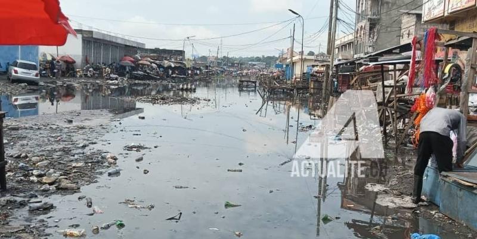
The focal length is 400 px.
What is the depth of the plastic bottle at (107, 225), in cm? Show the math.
Opposite edges: (100, 228), (115, 222)
Actual size ≈ 19.5 cm
Apparent size = √((115 - 100)² + (228 - 222)²) = 16 px
Depth = focal length · actual size / apparent size = 400 · 19.5 / 16 = 487.5 cm
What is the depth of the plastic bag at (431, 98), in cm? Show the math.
Opposite edges: (430, 86), (431, 108)
Actual size ≈ 34.7 cm
Apparent size = √((431 - 430)² + (108 - 86)²) = 22 px
Depth = focal length · actual size / apparent size = 400 · 34.7 / 22 = 630.9 cm
